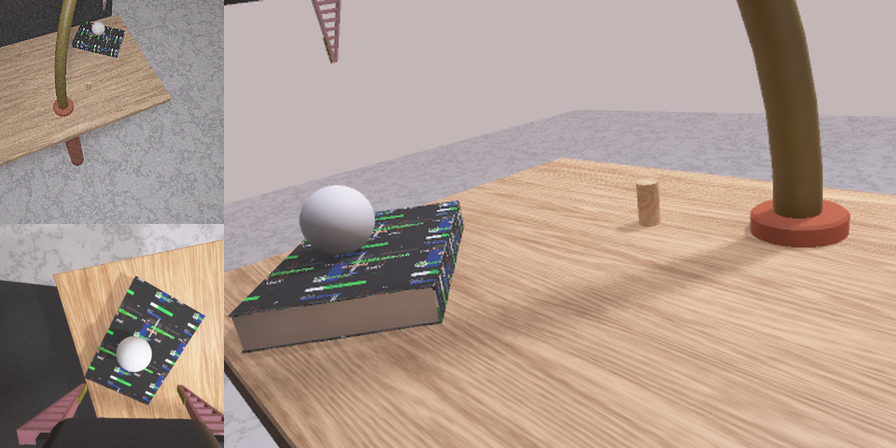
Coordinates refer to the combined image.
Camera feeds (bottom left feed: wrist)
How far off is the ball at x=134, y=354 from whoever took this picture, in inches? Return JSON.
=> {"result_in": 10.4}
farther from camera: the surface at x=19, y=242 or the surface at x=179, y=369? Return JSON.
=> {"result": "surface at x=19, y=242"}
How far into the scene is the surface at x=162, y=244, counting from the camera, in inches? Return JSON.
=> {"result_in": 38.5}
Looking at this photo, what's the depth of the book at x=151, y=325, in inches? Return JSON.
=> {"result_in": 12.3}
how far between the ball at x=134, y=354 and the book at x=151, y=325
I need it in inches. Return JSON.
=> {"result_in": 3.3}
Give me the depth of the surface at x=12, y=442. I need it in inches. Return JSON.
=> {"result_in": 11.6}
